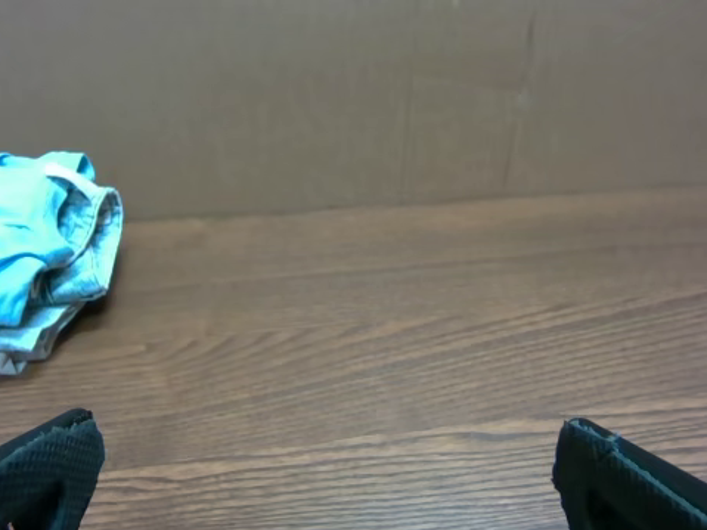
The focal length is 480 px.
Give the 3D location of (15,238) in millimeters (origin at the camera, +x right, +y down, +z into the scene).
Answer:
(-249, -20, 340)

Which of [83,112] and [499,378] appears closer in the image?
[499,378]

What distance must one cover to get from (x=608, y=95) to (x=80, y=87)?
64.2 centimetres

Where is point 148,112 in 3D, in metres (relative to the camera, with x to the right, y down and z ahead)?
(-0.236, -0.174, 0.538)

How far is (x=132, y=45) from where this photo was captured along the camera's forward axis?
503mm

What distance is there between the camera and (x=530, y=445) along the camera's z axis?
305 mm

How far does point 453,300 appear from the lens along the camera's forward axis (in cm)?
44.7

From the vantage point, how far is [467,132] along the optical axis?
0.619 meters

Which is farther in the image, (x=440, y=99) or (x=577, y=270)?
(x=440, y=99)

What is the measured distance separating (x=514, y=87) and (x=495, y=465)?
1.559 ft

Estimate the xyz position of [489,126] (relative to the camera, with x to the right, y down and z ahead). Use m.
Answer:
(0.173, -0.177, 0.620)

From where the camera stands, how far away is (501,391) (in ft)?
1.132

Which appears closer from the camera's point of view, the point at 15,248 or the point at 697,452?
the point at 697,452

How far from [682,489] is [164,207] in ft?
1.992

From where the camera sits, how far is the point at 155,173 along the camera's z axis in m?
0.572

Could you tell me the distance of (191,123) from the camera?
1.810 ft

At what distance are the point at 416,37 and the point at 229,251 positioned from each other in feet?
1.063

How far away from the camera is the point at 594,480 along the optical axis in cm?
8.5

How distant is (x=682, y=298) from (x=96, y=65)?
0.637m

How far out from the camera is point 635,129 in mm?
660

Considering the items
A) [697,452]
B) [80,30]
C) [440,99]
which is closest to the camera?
[697,452]

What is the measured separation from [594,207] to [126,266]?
578 mm

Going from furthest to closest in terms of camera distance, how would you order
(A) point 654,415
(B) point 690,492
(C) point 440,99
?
(C) point 440,99 > (A) point 654,415 > (B) point 690,492
